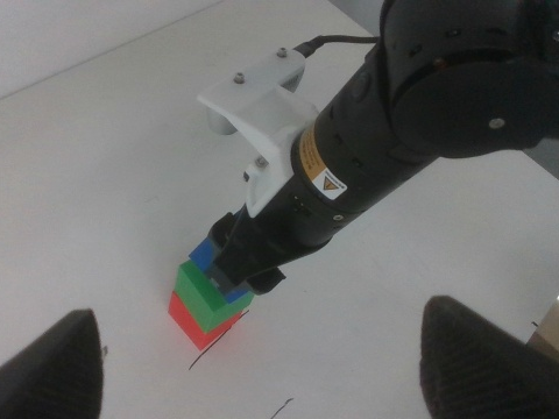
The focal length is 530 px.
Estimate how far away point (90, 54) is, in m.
0.668
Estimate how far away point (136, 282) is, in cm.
53.5
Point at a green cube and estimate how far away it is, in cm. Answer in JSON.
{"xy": [206, 304], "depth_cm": 43.0}
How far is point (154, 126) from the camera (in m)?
0.651
